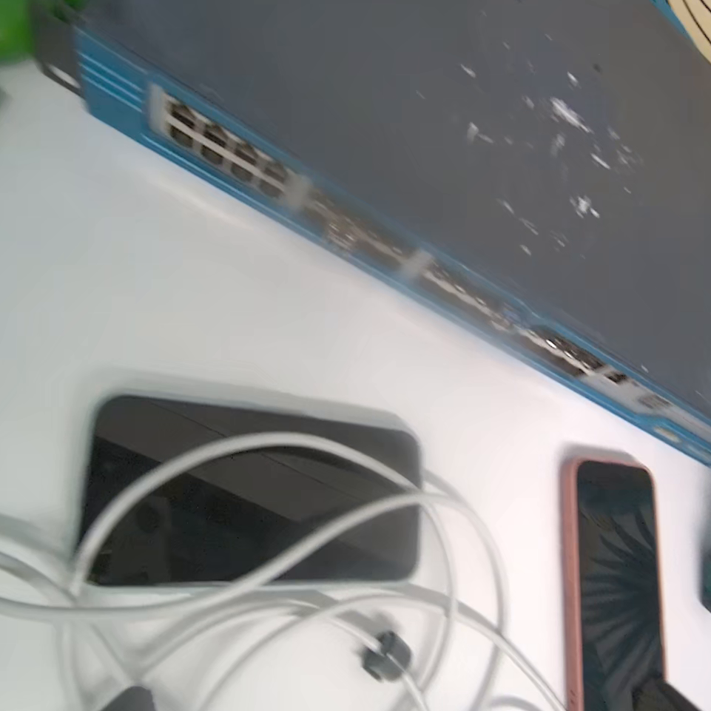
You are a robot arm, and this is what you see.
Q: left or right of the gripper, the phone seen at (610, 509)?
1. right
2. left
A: 1. right
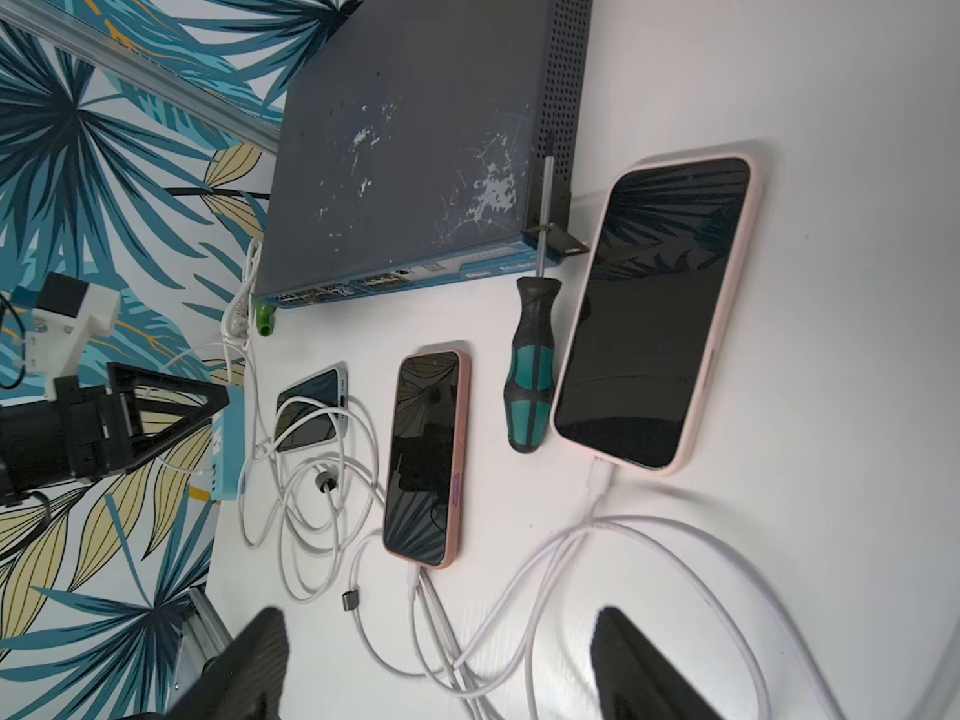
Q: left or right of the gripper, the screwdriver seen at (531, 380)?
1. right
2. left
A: 1. right
